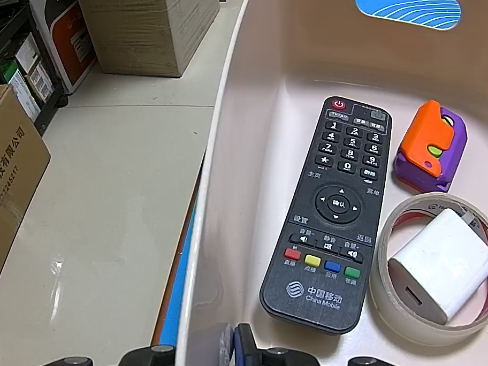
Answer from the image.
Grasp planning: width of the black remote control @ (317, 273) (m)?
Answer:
0.048 m.
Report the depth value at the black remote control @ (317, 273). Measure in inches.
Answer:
7.4 in.
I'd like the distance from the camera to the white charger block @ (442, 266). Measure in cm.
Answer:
18.2 cm.
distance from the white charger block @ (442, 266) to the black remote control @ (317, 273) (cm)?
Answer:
6.7 cm.
